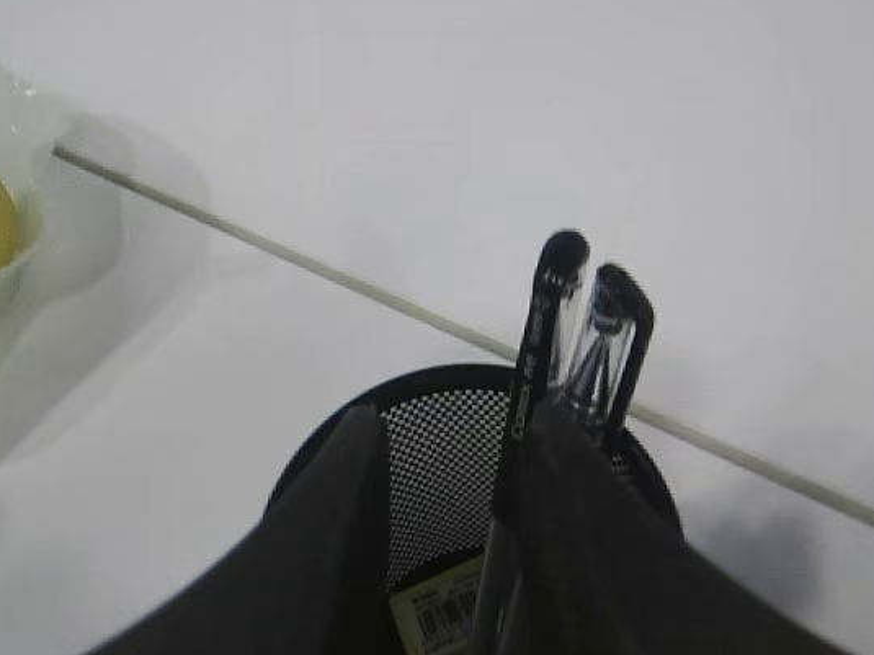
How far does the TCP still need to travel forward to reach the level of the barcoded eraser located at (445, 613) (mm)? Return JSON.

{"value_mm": 48}

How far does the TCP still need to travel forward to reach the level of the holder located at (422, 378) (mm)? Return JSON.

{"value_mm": 52}

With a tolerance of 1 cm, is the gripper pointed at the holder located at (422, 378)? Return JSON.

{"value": false}

